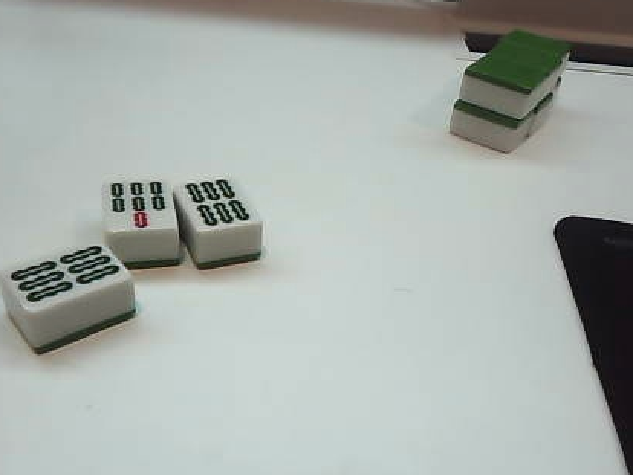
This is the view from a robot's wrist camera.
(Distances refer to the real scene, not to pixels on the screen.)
**Question:** Estimate the distance that separates the spot at (205, 367) and the spot at (303, 179).
**Answer:** about 16.4 centimetres

**Question:** How far into the scene is the spot at (581, 399), counting from the camera?
**Answer:** about 28.5 centimetres

**Question:** Check which of the spot at (509, 78) and the spot at (205, 367) is farther from the camera.
**Answer:** the spot at (509, 78)

**Question:** Depth ordering question: the spot at (303, 179) in front of the spot at (561, 364) relative to the camera? Yes or no?
**Answer:** no

**Question:** How far do you reckon the spot at (581, 399) is from the spot at (509, 78)?
**Answer:** about 23.3 centimetres

